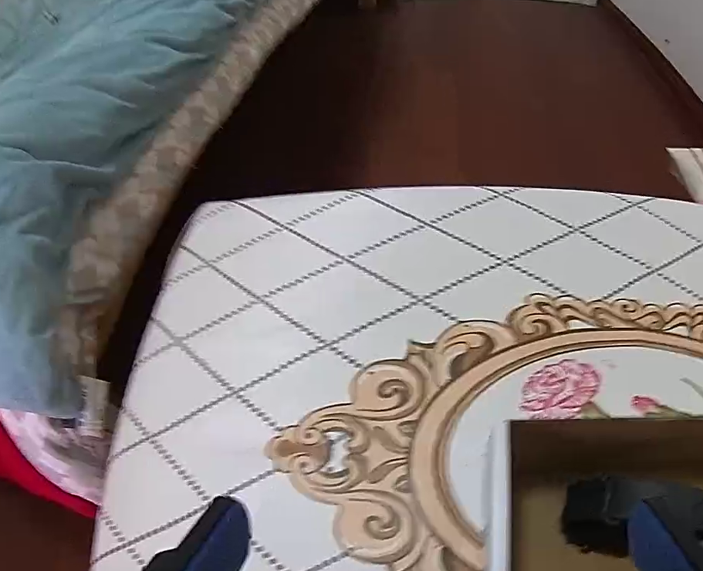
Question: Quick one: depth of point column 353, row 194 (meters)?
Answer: I'd estimate 0.37 meters.

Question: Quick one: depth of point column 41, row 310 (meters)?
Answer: I'd estimate 0.30 meters.

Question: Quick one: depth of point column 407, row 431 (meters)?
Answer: I'd estimate 0.24 meters.

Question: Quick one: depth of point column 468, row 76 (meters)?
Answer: I'd estimate 1.37 meters.

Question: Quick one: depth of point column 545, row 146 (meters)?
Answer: I'd estimate 1.09 meters.

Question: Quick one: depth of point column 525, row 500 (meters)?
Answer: I'd estimate 0.20 meters.

